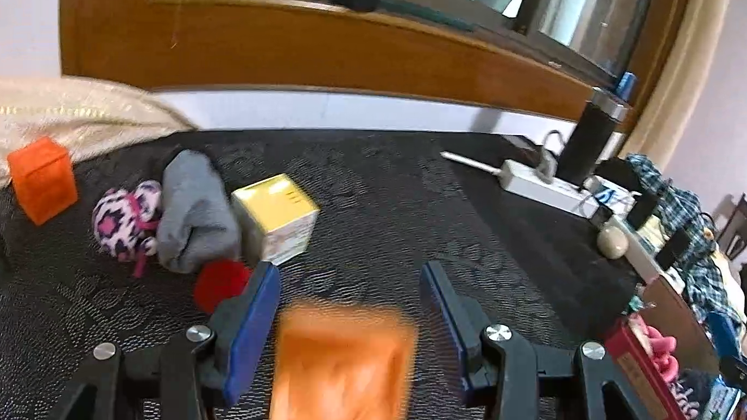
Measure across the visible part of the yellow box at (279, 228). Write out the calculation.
True span ≈ 6.3 cm
Opposite edges: (263, 180), (290, 257)
Span in the image = √((290 − 263)² + (257 − 180)²) = 82 px
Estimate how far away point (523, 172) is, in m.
0.45
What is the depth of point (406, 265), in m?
0.29
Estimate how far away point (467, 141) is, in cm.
54.1
